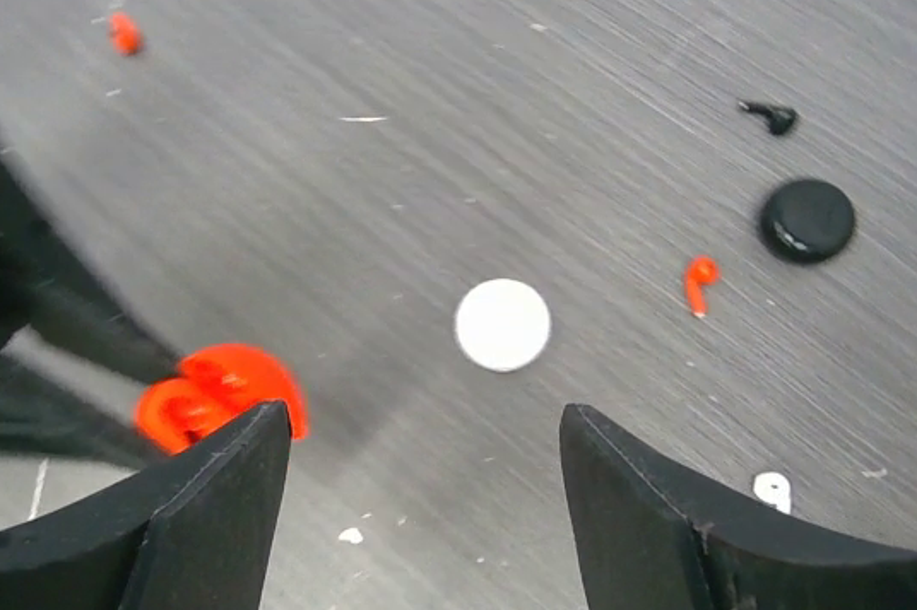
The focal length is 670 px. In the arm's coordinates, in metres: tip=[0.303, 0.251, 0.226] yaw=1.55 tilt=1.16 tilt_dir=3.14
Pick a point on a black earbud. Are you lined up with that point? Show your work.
Black earbud: at (780, 117)
Where the gripper would land if it went straight down: (439, 487)
Gap right in the picture ≈ 0.197 m
Gap up in the picture ≈ 0.207 m
Picture right, in the arm's axes = (cos(yaw), sin(yaw)) = (cos(1.55), sin(1.55)) = (0.021, 1.000)
Picture up, in the arm's axes = (-sin(yaw), cos(yaw)) = (-1.000, 0.021)
Move = gap right × picture right + gap up × picture up = 0.197 × (0.021, 1.000) + 0.207 × (-1.000, 0.021) = (-0.203, 0.201) m
Goal = tip + move = (0.303, 0.251) + (-0.203, 0.201) = (0.100, 0.452) m
Length of the move = √((-0.203)² + 0.201²) = 0.286 m
Lined up (within 0.02 m)? 0.286 ≥ 0.02, so no
